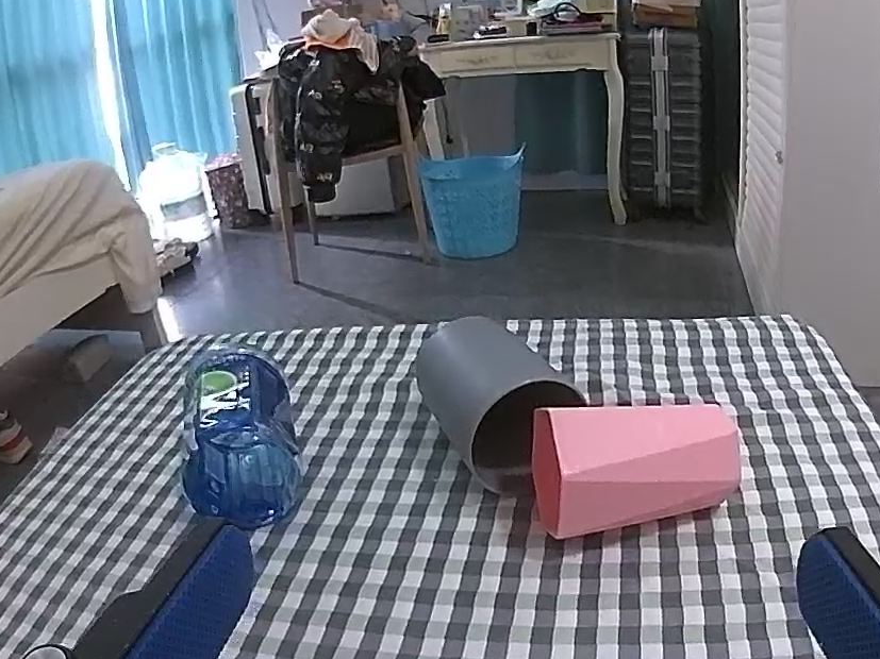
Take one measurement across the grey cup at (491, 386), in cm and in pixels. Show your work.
Real span ≈ 6.6 cm
Edges: (446, 436), (528, 346)
Span in the image = √((528 − 446)² + (436 − 346)²) = 122 px
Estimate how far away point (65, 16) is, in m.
2.559
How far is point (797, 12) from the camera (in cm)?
99.5
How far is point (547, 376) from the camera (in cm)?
33.4
